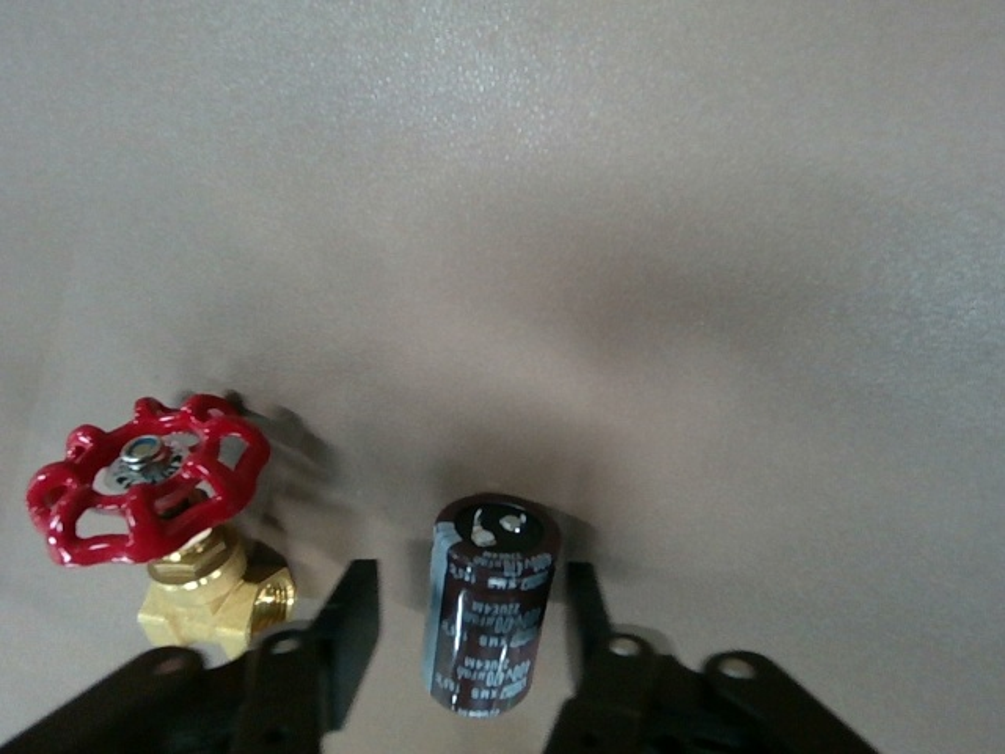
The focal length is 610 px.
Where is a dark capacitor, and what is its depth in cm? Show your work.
Pixel: (493, 607)
Endpoints: (474, 717), (502, 494)
Span in the image = sqrt((502 - 474)**2 + (717 - 494)**2) = 225 px
Real span ~ 5.4 cm
Distance = focal length * real span / span in the image = 610 * 5.4 / 225 = 14.6 cm
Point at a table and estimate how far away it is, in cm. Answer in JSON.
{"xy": [630, 236], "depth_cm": 13.1}
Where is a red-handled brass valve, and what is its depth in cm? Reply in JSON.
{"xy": [165, 527], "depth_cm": 13.0}
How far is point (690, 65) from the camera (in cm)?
11.8
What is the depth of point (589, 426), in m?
0.147
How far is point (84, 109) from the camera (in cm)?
14.7
